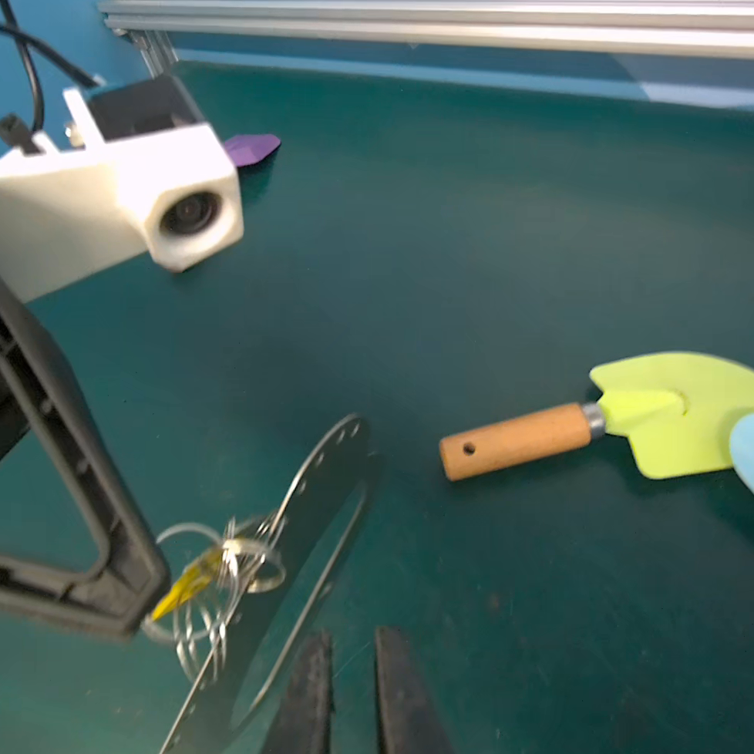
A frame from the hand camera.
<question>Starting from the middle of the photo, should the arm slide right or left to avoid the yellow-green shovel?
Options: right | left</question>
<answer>left</answer>
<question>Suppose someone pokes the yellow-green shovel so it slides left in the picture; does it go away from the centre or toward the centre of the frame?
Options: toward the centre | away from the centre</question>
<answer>toward the centre</answer>
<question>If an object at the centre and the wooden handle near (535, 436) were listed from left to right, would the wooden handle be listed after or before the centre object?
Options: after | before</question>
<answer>after</answer>
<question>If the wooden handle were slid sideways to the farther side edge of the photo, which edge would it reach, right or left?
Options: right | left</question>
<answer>left</answer>
